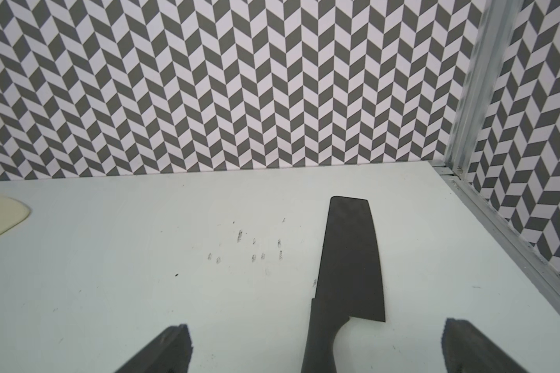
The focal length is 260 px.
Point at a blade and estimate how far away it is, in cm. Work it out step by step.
Pixel: (349, 280)
Endpoints: (322, 252), (379, 261)
Apparent size = sqrt((379 - 322)**2 + (261 - 252)**2) = 58 px
Physical size ~ 6.1 cm
Depth = focal length * physical size / apparent size = 260 * 6.1 / 58 = 27.3 cm
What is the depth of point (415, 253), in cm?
29.6
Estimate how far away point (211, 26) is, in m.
0.388
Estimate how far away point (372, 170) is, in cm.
44.5
